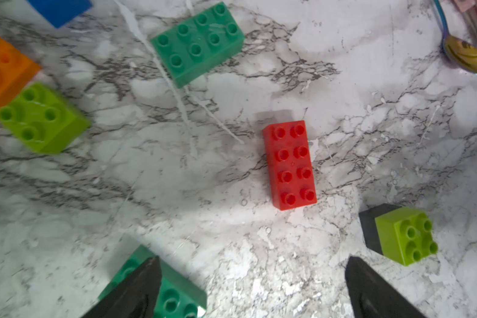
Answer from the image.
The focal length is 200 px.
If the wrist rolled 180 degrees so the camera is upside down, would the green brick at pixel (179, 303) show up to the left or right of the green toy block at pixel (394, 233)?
right
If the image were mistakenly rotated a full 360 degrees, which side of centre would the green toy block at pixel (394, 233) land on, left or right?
right
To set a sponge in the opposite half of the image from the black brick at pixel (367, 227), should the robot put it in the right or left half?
left
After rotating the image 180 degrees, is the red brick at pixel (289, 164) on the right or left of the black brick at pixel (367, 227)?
right
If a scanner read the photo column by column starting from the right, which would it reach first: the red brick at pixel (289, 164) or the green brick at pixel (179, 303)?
the red brick
